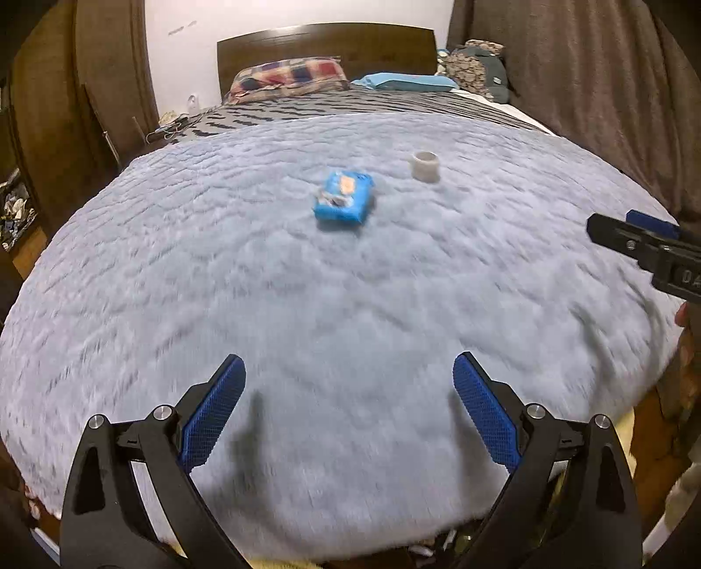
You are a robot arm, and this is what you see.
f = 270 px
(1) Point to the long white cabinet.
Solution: I can't tell, because I don't see any long white cabinet.
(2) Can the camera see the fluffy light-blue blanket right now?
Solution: yes
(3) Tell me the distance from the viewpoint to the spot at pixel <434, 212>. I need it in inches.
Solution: 9.6in
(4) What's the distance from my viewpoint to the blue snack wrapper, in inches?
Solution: 9.2in
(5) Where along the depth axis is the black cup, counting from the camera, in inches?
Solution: I can't see the black cup here.
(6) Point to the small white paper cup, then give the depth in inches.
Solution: <425, 165>, 11.1in
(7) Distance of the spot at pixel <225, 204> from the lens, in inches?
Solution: 10.3in
